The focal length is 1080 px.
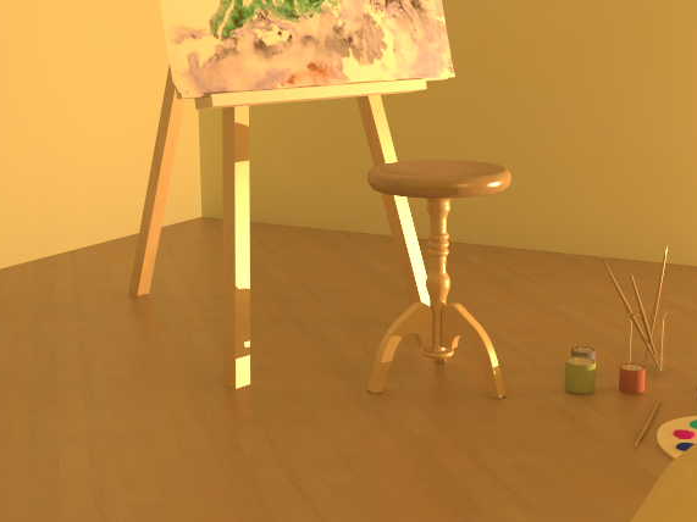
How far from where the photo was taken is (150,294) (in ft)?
12.1

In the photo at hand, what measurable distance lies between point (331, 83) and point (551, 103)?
1.55 metres

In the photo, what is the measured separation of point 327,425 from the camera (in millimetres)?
2499

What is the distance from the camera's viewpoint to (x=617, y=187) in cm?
416

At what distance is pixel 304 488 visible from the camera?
216 cm

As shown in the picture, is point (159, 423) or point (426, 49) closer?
point (159, 423)

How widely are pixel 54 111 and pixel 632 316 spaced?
2.48m

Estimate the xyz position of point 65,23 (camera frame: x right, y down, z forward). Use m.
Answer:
(-1.14, -0.95, 4.25)

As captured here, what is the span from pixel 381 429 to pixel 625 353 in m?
0.79

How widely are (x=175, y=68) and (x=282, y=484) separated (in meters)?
1.03

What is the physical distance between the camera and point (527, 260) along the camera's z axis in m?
4.19

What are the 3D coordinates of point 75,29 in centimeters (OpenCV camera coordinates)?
(-111, -94, 430)

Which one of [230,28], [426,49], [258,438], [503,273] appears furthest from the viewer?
[503,273]

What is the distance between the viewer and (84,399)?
2662 millimetres

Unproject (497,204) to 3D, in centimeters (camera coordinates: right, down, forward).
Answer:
(60, -23, 441)

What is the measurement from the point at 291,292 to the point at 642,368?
4.50 feet

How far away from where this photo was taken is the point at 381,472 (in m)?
2.24

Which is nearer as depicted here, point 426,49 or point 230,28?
point 230,28

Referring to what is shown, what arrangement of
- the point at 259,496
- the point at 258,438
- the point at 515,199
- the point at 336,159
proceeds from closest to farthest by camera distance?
the point at 259,496 → the point at 258,438 → the point at 515,199 → the point at 336,159

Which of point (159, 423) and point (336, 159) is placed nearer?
point (159, 423)

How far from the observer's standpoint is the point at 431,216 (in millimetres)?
2687

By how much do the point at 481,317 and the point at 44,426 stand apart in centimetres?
145

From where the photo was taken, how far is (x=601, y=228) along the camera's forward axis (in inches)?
166
